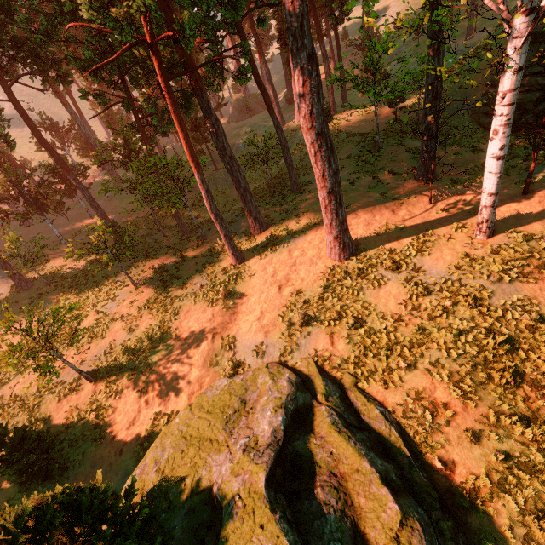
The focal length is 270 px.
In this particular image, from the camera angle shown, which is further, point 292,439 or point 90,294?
point 90,294

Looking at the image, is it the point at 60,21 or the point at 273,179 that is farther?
the point at 273,179

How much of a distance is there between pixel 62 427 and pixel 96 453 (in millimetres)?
2913

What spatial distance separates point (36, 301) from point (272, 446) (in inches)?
998

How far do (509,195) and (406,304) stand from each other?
9.23 m

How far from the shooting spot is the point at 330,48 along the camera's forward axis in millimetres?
46469

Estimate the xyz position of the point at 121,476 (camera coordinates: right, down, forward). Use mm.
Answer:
(-5859, 7905, 10562)

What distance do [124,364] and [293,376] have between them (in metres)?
10.0

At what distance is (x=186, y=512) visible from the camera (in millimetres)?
6605

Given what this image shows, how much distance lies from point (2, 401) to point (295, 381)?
54.8ft

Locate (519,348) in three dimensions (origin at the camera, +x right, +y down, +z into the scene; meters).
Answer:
(8.22, 2.54, 9.09)

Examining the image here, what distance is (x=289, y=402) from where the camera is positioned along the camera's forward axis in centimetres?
845

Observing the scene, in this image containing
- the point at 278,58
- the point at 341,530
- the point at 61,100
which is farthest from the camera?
the point at 278,58

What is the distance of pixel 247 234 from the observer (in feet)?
66.3

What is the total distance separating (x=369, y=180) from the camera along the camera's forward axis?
1981 cm

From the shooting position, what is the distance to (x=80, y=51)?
126 feet

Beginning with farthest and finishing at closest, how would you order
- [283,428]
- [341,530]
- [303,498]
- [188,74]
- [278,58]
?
[278,58] → [188,74] → [283,428] → [303,498] → [341,530]

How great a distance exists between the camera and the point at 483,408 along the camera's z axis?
26.6 ft

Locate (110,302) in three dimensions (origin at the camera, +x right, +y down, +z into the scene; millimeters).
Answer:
(-11730, 2186, 19703)

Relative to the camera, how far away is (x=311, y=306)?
1302cm

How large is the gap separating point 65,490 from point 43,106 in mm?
106631

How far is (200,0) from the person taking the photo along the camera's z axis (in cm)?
1123

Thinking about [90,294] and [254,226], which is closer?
[254,226]
